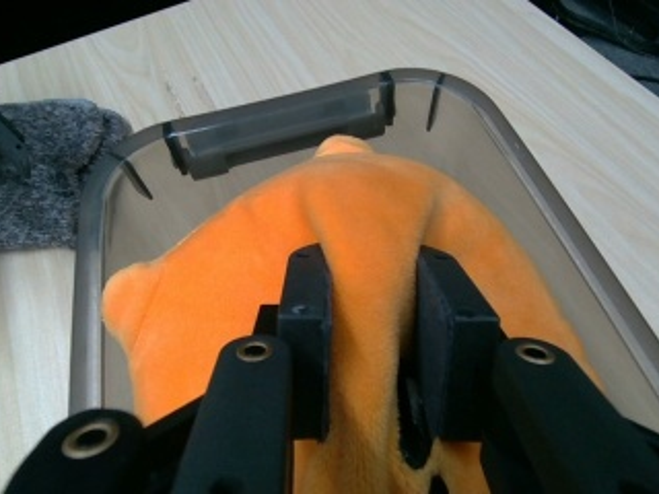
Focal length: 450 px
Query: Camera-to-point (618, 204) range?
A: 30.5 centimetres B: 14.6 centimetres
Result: A: 30.5 centimetres
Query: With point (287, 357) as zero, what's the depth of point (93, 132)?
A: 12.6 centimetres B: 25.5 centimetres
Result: B: 25.5 centimetres
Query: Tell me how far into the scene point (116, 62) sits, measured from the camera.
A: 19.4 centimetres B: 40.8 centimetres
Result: B: 40.8 centimetres
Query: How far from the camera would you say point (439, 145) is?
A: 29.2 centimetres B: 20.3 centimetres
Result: B: 20.3 centimetres
